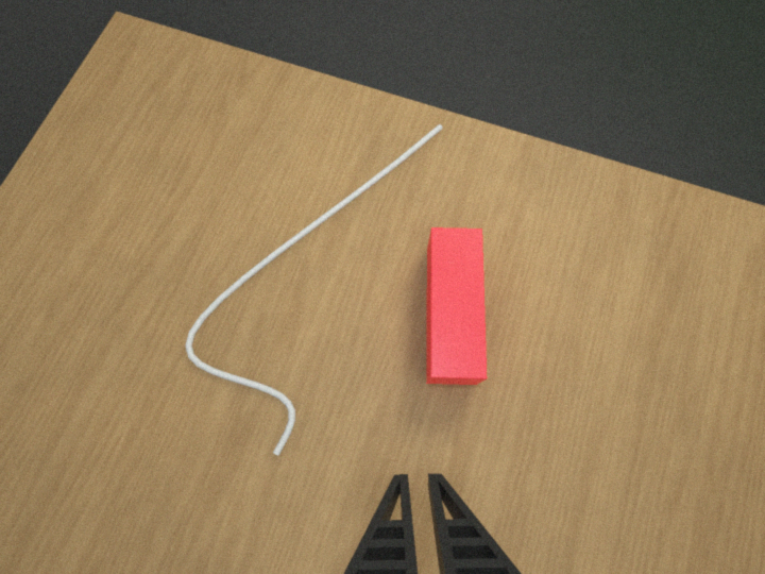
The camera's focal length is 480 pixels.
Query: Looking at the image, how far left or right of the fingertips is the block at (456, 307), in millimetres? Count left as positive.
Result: -39
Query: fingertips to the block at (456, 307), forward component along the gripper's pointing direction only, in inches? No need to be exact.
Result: 7
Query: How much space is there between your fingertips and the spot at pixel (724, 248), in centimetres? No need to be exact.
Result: 35
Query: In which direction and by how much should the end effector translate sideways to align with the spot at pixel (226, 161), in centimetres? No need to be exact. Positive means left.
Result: 14
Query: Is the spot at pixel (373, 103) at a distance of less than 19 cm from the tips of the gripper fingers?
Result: No
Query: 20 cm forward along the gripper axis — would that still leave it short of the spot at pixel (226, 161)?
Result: Yes
